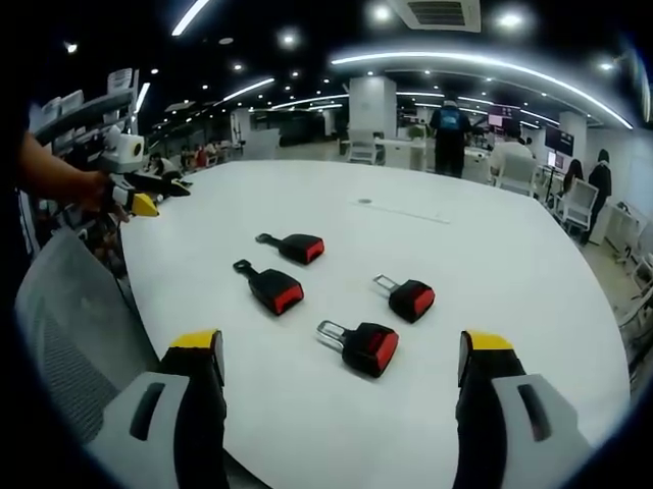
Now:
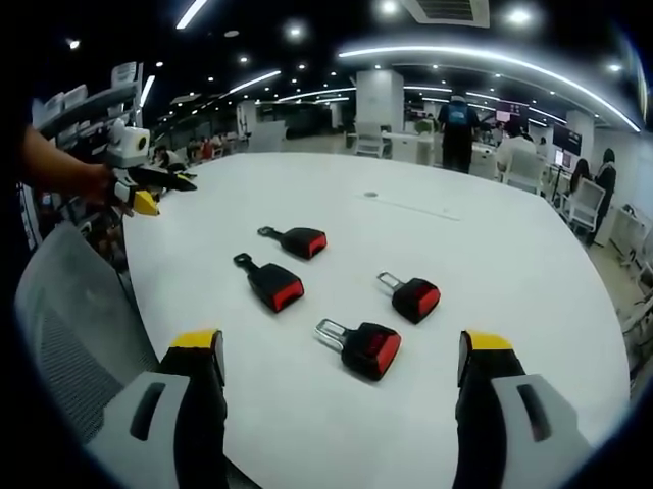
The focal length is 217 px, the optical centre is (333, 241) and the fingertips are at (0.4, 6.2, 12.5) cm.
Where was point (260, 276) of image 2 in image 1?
[261, 281]
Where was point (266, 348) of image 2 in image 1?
[268, 350]
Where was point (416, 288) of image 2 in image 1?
[412, 289]
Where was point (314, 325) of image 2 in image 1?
[315, 326]
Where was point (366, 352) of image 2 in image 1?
[366, 351]
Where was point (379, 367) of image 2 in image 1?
[378, 364]
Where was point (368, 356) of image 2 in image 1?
[368, 353]
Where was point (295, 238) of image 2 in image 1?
[293, 245]
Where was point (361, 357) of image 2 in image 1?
[361, 355]
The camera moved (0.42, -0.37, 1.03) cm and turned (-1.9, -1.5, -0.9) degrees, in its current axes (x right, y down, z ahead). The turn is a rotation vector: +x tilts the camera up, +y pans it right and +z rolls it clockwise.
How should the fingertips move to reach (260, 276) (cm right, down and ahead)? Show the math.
Same point in image 1: (261, 281)
Lens distortion: small
Corrected for the turn = (261, 281) rotated by (1.9, 1.5, 0.9) degrees = (267, 272)
Shift in x = 267 - 260 = 7 px, too small to triangulate
Estimated depth ≈ 27.6 cm
Right of the camera ≈ -9.8 cm
Down from the camera ≈ 4.8 cm
From the fingertips = (right, down, depth) - fingertips = (-9.8, 4.8, 27.6) - (0.4, 6.2, 12.5) = (-10.2, -1.4, 15.1) cm
Between the fingers? no
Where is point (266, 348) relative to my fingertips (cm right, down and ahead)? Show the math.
Same point in image 1: (268, 350)
Lens distortion: too large to triangulate
Estimated depth ≈ 20.9 cm
Right of the camera ≈ -7.3 cm
Down from the camera ≈ 11.9 cm
From the fingertips = (right, down, depth) - fingertips = (-7.3, 11.9, 20.9) - (0.4, 6.2, 12.5) = (-7.7, 5.7, 8.4) cm
Between the fingers? no
